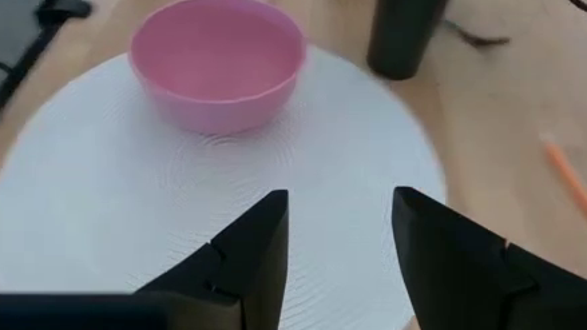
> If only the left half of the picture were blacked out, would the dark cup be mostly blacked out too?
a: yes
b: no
b
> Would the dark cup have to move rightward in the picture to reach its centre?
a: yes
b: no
b
